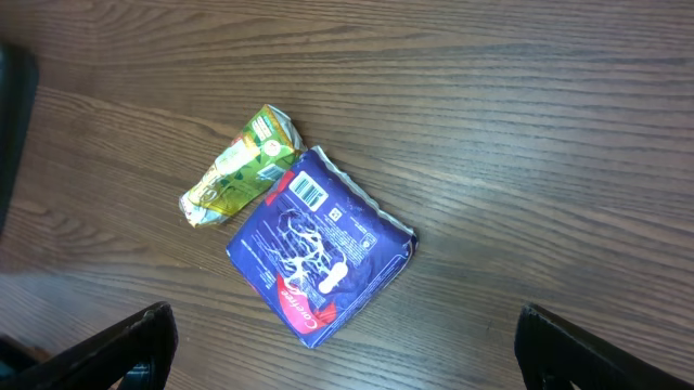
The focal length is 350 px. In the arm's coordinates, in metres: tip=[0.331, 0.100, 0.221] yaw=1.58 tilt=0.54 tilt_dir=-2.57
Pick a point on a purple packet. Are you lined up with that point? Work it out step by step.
Purple packet: pixel (319, 249)
Going straight down, the gripper lands at: (423, 237)
Error right in the picture ≈ -0.077 m
Error up in the picture ≈ -0.006 m
Picture right, in the arm's axes = (cos(yaw), sin(yaw)) = (cos(1.58), sin(1.58)) = (-0.009, 1.000)
Picture up, in the arm's axes = (-sin(yaw), cos(yaw)) = (-1.000, -0.009)
Move = error right × picture right + error up × picture up = -0.077 × (-0.009, 1.000) + (-0.006) × (-1.000, -0.009) = (0.007, -0.077) m
New position = tip + move = (0.331, 0.100) + (0.007, -0.077) = (0.338, 0.023) m
Length of the move = √(0.007² + (-0.077)²) = 0.077 m
Lined up (within 0.02 m)? 0.077 ≥ 0.02, so no
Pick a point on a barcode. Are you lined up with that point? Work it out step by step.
Barcode: pixel (305, 187)
Going straight down, the gripper lands at: (423, 237)
Error right in the picture ≈ -0.091 m
Error up in the picture ≈ 0.043 m
Picture right, in the arm's axes = (cos(yaw), sin(yaw)) = (cos(1.58), sin(1.58)) = (-0.009, 1.000)
Picture up, in the arm's axes = (-sin(yaw), cos(yaw)) = (-1.000, -0.009)
Move = error right × picture right + error up × picture up = -0.091 × (-0.009, 1.000) + 0.043 × (-1.000, -0.009) = (-0.042, -0.091) m
New position = tip + move = (0.331, 0.100) + (-0.042, -0.091) = (0.289, 0.009) m
Length of the move = √((-0.042)² + (-0.091)²) = 0.100 m
Lined up (within 0.02 m)? 0.100 ≥ 0.02, so no
